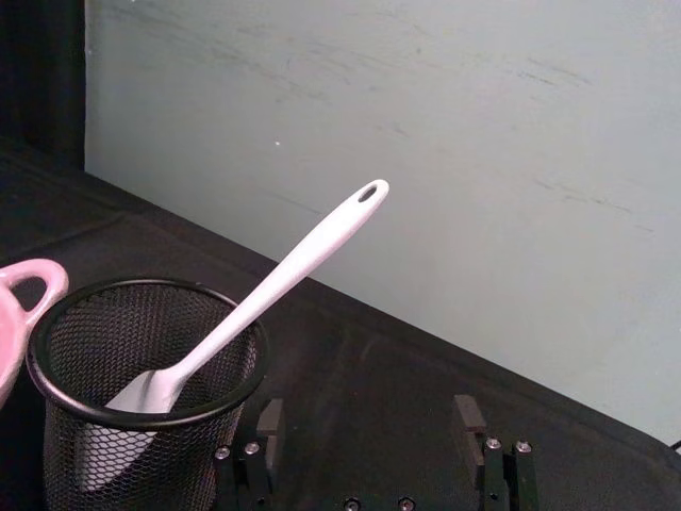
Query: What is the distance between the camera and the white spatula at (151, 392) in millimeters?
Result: ~192 millimeters.
